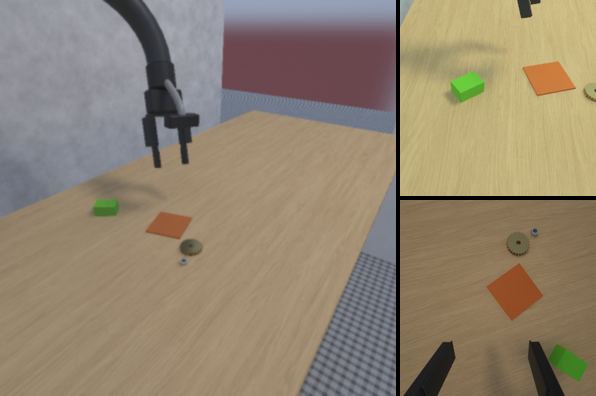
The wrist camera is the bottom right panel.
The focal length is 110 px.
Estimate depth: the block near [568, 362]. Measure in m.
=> The camera sees the block near [568, 362] at a depth of 0.177 metres.
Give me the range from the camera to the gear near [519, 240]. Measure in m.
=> Along the camera's viewing axis, the gear near [519, 240] is 0.198 metres out.
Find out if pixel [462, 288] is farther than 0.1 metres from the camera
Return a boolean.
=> true
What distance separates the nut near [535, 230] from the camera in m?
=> The nut near [535, 230] lies at roughly 0.207 metres from the camera.
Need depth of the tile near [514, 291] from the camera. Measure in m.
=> From the viewpoint of this photo, the tile near [514, 291] is 0.196 metres away.
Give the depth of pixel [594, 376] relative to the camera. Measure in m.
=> By my estimate, pixel [594, 376] is 0.206 metres from the camera.
